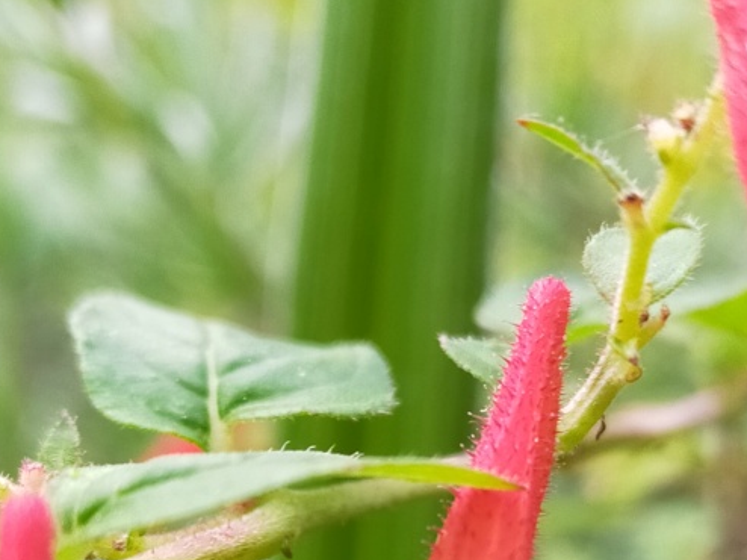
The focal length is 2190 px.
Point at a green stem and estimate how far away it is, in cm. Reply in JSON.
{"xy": [635, 277], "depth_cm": 8.2}
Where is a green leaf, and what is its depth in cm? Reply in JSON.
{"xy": [224, 486], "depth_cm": 7.3}
